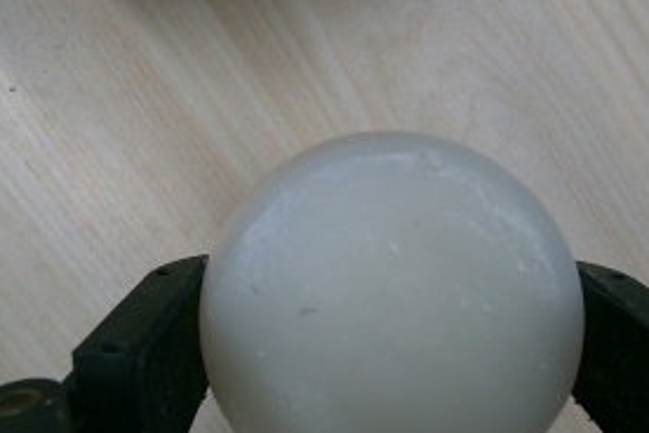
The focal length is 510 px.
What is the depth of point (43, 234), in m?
0.14
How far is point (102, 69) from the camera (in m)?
0.14
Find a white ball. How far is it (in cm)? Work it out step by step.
Location: (391, 309)
Opposite edges: (201, 322), (581, 322)
Span in the image = 581 - 201 = 380 px
Actual span: about 6.1 cm
Depth = focal length * actual span / span in the image = 510 * 6.1 / 380 = 8.2 cm
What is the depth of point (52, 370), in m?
0.14
